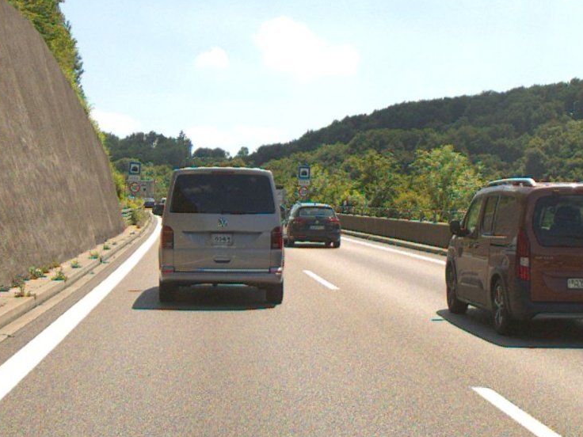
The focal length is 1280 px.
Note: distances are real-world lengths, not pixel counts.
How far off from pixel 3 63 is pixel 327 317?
1188cm

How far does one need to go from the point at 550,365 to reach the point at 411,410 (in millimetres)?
3457

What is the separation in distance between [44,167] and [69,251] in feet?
6.32

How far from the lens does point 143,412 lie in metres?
9.22

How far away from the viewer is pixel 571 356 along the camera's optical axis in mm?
13465

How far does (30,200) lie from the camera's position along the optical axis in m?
24.7

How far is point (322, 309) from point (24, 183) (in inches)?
340

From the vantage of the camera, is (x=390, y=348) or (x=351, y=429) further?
(x=390, y=348)

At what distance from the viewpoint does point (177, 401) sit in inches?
386

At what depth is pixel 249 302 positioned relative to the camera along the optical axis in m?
19.4

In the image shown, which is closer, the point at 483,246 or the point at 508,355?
the point at 508,355

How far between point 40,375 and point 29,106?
18.7 metres

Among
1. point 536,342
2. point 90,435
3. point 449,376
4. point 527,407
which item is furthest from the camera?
point 536,342

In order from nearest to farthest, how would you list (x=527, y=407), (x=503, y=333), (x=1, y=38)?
(x=527, y=407) < (x=503, y=333) < (x=1, y=38)

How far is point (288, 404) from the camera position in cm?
978

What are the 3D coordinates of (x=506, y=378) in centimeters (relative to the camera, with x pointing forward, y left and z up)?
(1147, -191, -136)

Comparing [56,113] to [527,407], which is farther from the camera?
[56,113]

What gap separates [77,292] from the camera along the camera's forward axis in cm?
2093

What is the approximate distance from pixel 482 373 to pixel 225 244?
22.0ft

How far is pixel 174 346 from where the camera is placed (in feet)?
44.6

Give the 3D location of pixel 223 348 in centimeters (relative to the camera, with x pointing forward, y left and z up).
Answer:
(1337, 71, -129)

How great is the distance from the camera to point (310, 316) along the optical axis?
17068 mm

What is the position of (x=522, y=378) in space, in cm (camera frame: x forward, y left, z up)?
(1153, -206, -136)
